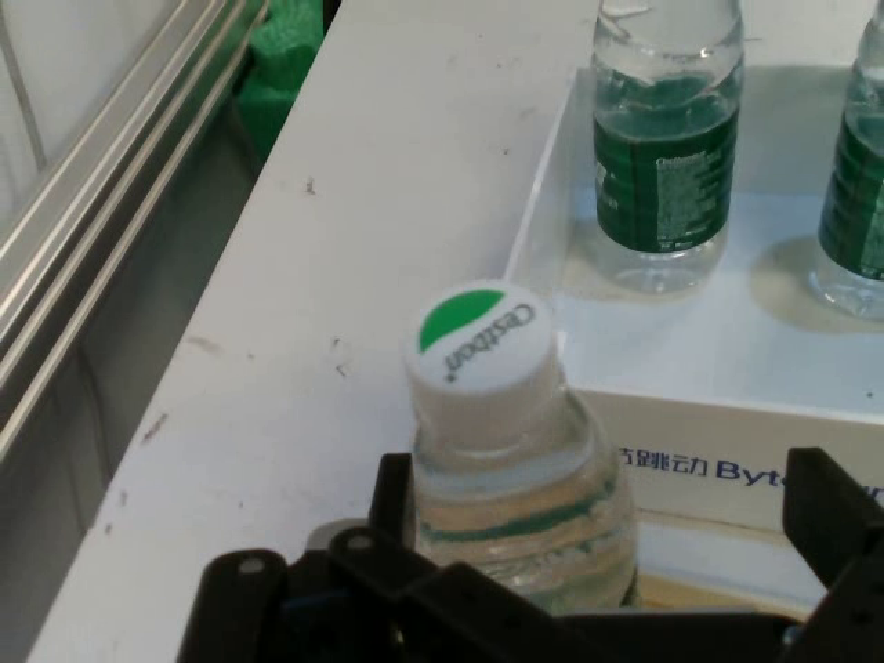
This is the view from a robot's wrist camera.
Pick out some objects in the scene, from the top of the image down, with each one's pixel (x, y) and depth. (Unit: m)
- green foam object: [283, 49], 0.754 m
- clear plastic water bottle: [669, 82], 0.318 m
- silver metal rail: [64, 253], 0.567 m
- clear plastic water bottle: [848, 272], 0.363 m
- white box: [707, 391], 0.373 m

